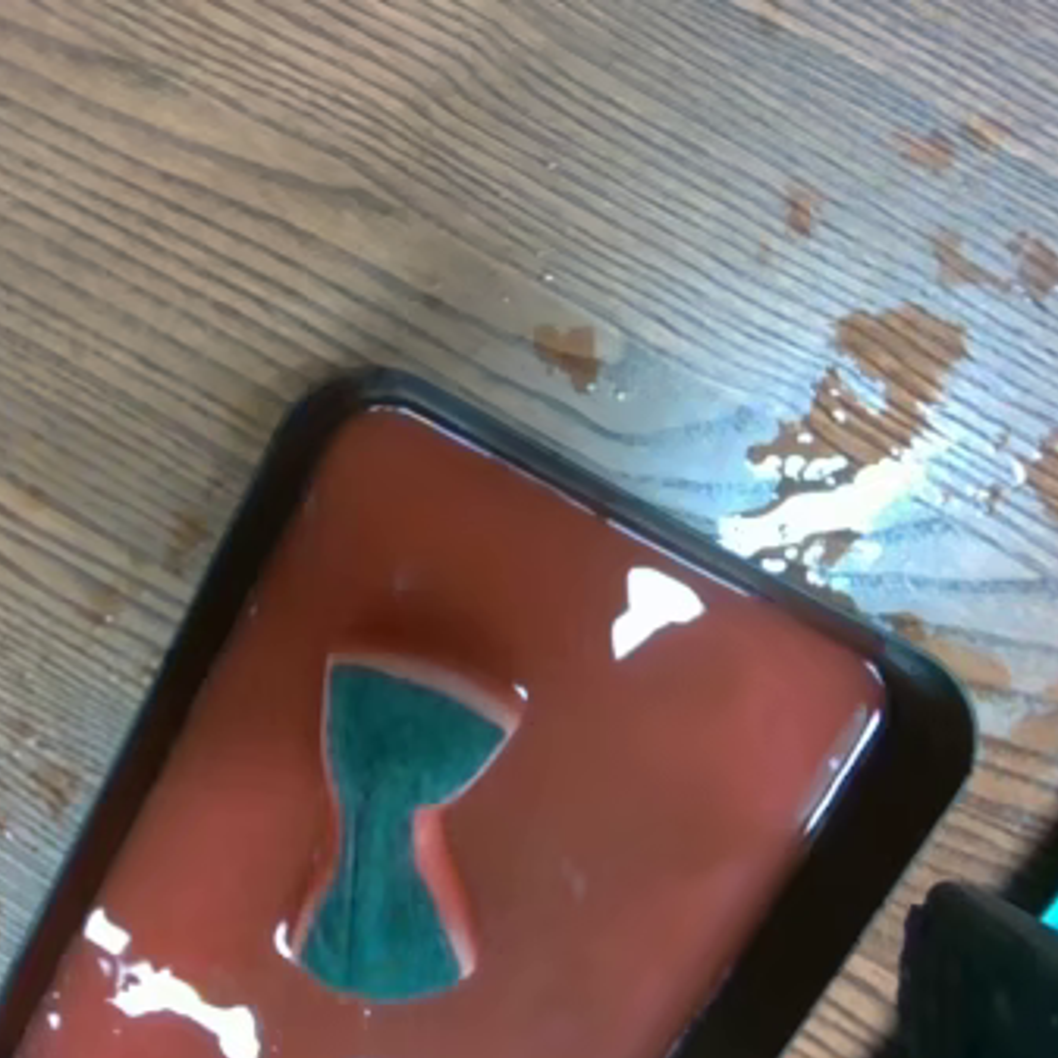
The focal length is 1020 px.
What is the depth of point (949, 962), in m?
0.088
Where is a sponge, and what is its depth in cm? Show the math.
Position in the image: (419, 723)
Edge pixels: (387, 998), (425, 664)
Size in the image = √((425 − 387)² + (998 − 664)²) = 336 px
Physical size ≈ 9.2 cm
Distance from the camera = focal length × physical size ÷ size in the image = 1020 × 9.2 ÷ 336 = 27.9 cm
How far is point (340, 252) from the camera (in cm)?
28.0
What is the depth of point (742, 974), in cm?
28.8
